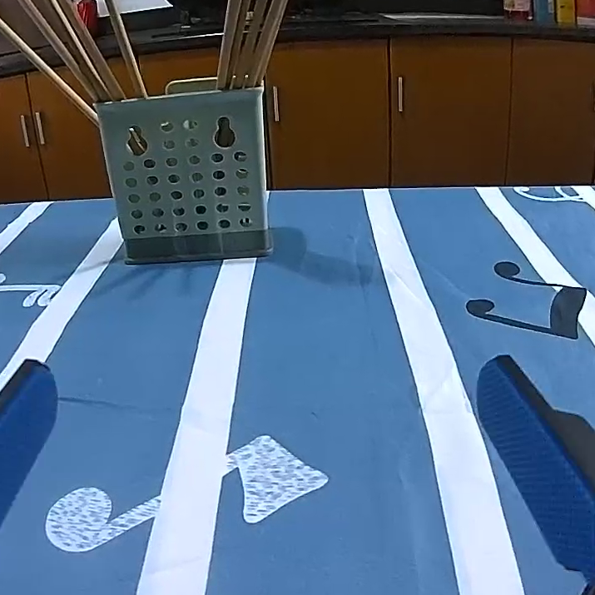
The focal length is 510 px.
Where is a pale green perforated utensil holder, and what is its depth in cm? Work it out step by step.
Position in the image: (185, 156)
Edges: (109, 175), (265, 164)
Apparent size = √((265 - 109)² + (175 - 164)²) = 156 px
Actual size ≈ 12.7 cm
Depth = focal length × actual size / apparent size = 510 × 12.7 / 156 = 41.5 cm
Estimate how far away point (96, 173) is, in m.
1.587
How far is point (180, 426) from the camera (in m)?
0.257
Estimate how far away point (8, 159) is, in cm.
156.1
